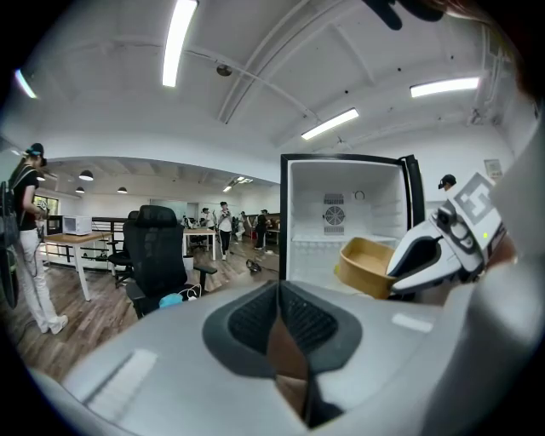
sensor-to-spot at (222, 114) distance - 2.40 meters
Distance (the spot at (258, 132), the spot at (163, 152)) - 2.40 meters
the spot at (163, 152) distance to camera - 1.88 meters
